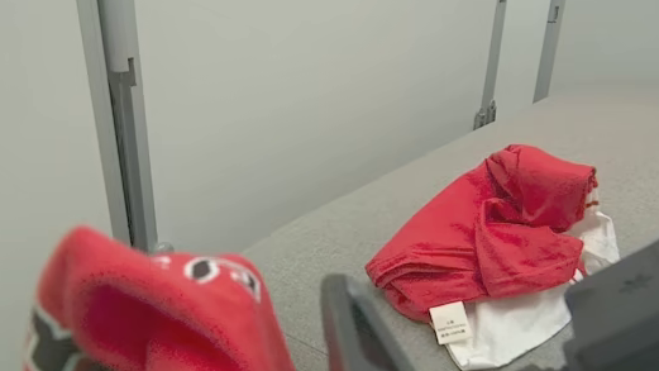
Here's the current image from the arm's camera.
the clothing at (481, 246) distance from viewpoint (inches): 18.7
